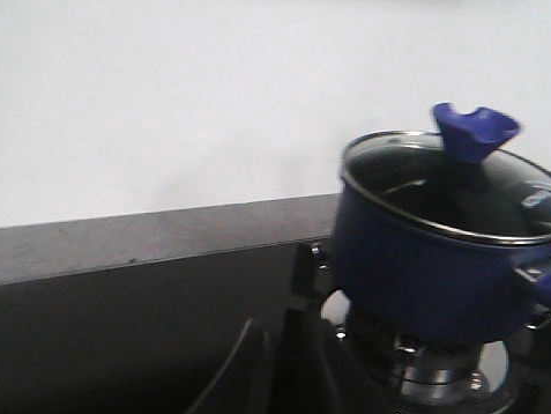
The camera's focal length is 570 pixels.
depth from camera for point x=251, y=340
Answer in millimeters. 100 mm
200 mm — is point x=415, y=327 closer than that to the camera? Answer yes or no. No
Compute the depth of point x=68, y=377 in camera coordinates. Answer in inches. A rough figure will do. 16 in
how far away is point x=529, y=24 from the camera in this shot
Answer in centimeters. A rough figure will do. 71 cm
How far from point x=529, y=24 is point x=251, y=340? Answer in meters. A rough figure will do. 0.73 m
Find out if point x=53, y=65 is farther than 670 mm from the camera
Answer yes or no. No
